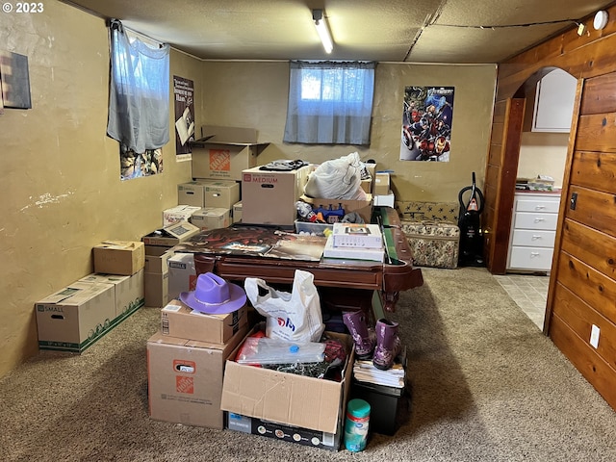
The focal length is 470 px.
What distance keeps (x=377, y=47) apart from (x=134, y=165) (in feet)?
8.14

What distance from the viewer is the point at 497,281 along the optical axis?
4871 mm

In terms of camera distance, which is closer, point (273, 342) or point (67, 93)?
point (273, 342)

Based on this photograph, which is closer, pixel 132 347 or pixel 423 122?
pixel 132 347

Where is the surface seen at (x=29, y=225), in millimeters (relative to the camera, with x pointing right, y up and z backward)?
(-1674, 32, -2838)

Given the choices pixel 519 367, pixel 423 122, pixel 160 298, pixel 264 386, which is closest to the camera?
pixel 264 386

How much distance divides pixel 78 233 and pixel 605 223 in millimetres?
3416

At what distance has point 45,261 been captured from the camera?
3004 mm

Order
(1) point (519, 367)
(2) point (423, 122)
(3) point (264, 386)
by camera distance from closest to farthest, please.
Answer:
(3) point (264, 386), (1) point (519, 367), (2) point (423, 122)

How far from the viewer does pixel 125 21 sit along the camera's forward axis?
3625mm

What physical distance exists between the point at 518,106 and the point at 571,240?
6.54 feet

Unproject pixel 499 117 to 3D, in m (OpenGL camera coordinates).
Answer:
(2.06, 1.22, -5.10)

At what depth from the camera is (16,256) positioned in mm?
2764

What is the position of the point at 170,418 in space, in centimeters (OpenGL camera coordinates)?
(-68, -93, -236)

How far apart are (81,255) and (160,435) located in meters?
1.65

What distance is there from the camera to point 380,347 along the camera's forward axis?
233cm

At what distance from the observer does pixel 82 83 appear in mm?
3254

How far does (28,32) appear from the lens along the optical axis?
272cm

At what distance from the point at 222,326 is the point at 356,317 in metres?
0.66

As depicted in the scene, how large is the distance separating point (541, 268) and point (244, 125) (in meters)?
3.71

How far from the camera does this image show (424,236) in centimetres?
524

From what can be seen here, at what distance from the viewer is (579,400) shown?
2682 millimetres

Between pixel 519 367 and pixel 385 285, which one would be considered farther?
pixel 519 367
